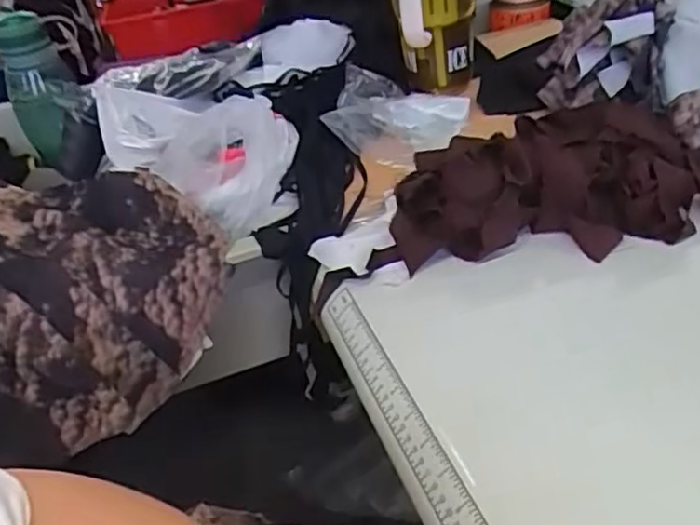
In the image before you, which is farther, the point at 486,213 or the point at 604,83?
the point at 604,83

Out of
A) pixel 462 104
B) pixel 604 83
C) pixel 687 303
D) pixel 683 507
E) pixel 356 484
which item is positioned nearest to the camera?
pixel 687 303

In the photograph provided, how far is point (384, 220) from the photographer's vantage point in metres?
0.574

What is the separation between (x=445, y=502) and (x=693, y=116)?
44.5 cm

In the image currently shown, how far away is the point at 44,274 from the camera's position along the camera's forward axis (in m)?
0.574

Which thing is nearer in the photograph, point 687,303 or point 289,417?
point 687,303

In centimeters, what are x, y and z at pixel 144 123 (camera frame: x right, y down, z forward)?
(-22.4, -15.2, 74.5)

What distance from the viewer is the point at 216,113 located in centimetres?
71.9

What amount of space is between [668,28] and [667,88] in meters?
0.066

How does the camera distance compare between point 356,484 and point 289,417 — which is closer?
point 356,484

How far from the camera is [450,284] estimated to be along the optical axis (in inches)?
21.27

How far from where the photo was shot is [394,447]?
441 mm

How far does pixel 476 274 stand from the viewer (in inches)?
21.33

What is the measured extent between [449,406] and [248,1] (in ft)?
7.337

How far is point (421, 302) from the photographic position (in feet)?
1.774

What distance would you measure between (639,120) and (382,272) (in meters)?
0.250

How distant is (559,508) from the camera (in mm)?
619

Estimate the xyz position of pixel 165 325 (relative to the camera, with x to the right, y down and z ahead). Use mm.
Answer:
(-159, 54, 586)

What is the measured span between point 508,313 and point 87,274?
1.150ft

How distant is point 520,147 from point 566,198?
62 mm

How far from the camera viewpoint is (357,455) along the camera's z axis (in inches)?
46.03

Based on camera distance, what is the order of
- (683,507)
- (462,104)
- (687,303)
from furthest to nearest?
(462,104) > (683,507) > (687,303)

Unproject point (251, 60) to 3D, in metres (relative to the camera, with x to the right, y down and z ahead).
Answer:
(-0.123, -0.254, 0.844)
